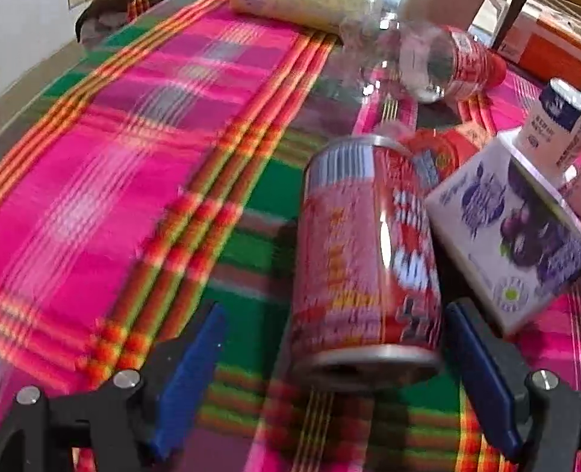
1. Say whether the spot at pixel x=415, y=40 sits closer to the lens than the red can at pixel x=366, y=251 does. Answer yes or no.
No
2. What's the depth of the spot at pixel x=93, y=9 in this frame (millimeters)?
531mm
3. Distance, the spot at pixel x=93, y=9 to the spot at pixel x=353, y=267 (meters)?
0.72m
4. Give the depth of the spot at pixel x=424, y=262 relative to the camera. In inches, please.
4in
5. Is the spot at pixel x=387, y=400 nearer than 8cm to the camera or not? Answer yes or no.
No
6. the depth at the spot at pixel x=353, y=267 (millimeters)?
106mm
